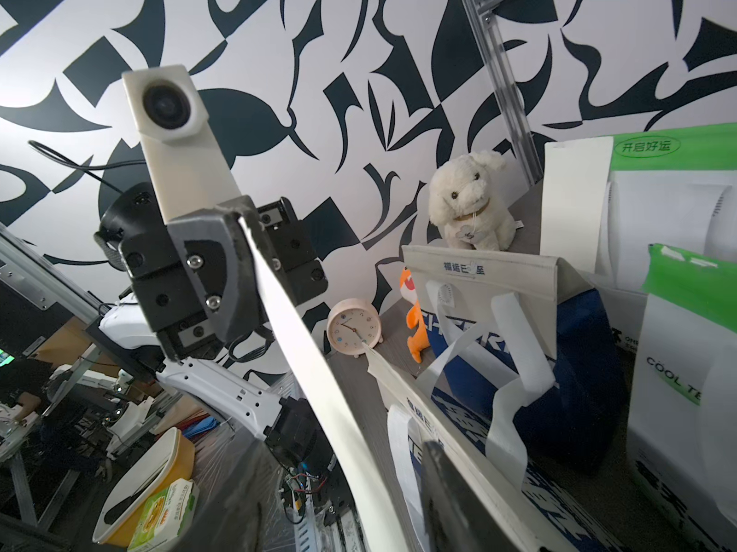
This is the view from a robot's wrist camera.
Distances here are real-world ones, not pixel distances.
dist the spot at <217, 189> to the spot at <619, 448>: 47 cm
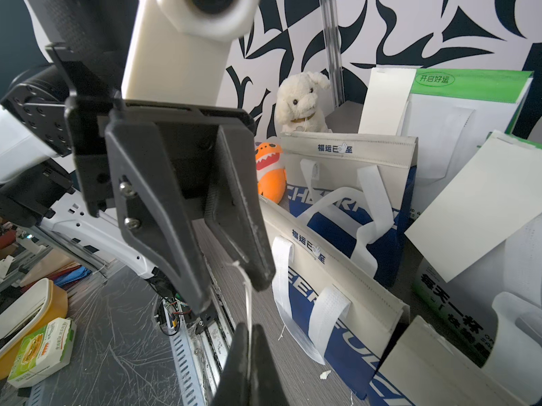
dist the spot at <196, 285> to the spot at <112, 309>: 70 cm
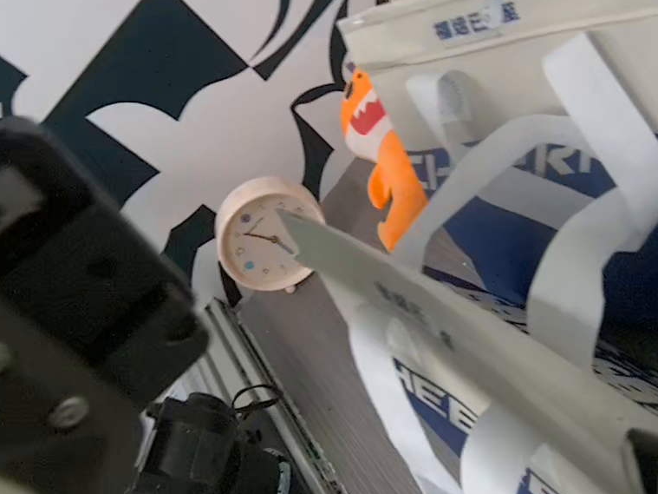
dist the spot at <245, 331> to the spot at <57, 450>: 65 cm
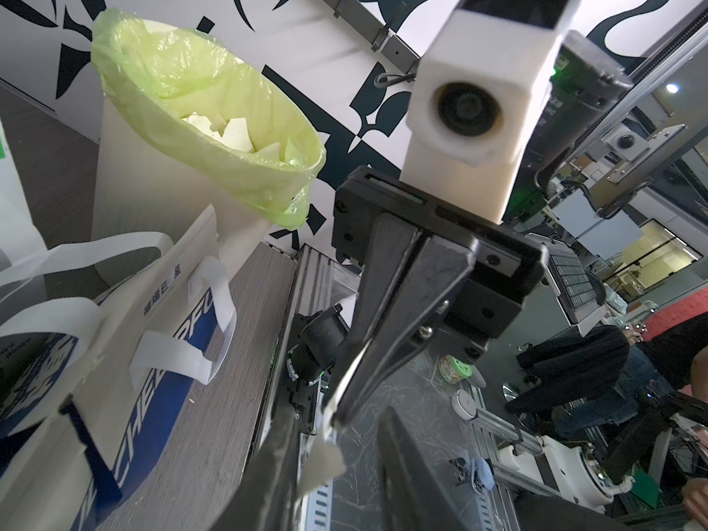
dist the spot at <55, 402> to the spot at <294, 123>: 44 cm
